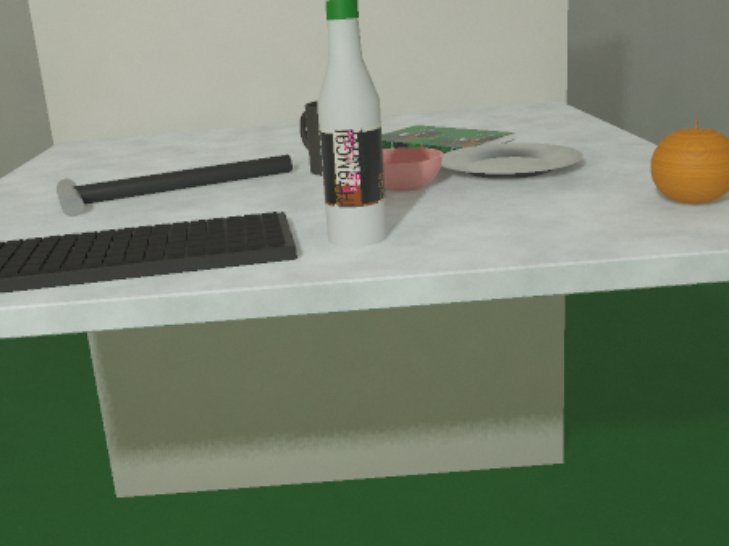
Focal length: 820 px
distance camera to the plate located at (509, 159) (mm) = 1099
depth reading for the book located at (443, 138) (mm) = 1231
the surface at (225, 267) camera distance (mm) = 759
the surface at (341, 47) camera range (mm) = 744
depth of the surface at (645, 152) (mm) = 1099
depth at the surface at (403, 176) (mm) = 957
the keyboard located at (60, 260) z-depth (mm) = 757
lens-to-surface at (545, 67) distance (mm) = 1537
